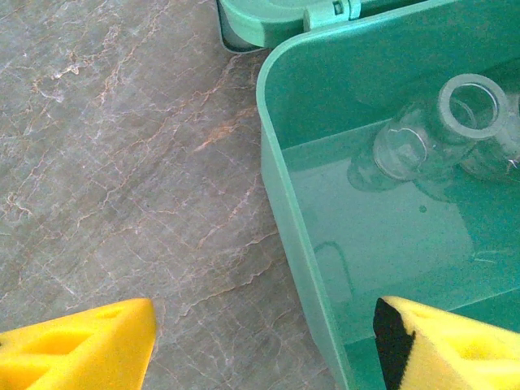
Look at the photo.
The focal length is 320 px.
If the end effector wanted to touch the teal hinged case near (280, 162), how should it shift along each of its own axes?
right: 0.7 centimeters; up: 3.5 centimeters; forward: 3.2 centimeters
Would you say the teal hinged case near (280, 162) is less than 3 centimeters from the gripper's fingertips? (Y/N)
N
